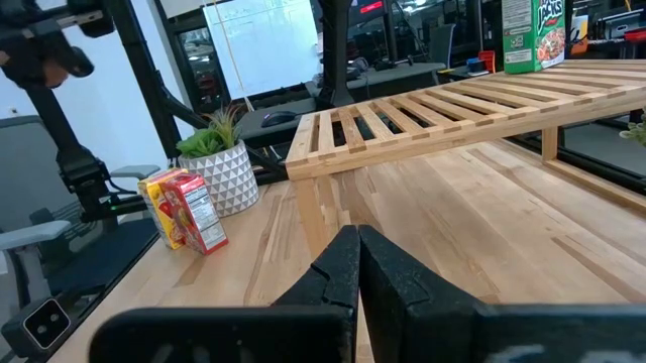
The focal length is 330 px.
Prompt: Need the red box near (185, 188)'s length. Answer in inches.
Response: About 5.1 inches

Prompt: Report the depth value at the green cereal box near (532, 16). Answer in inches.
Response: About 15.4 inches

Prompt: Which would the camera see as farther away: the yellow box near (148, 188) or the white pot?
Response: The white pot

Prompt: Looking at this photo, what's the depth of the red box near (185, 188), in inches?
Response: About 19.0 inches

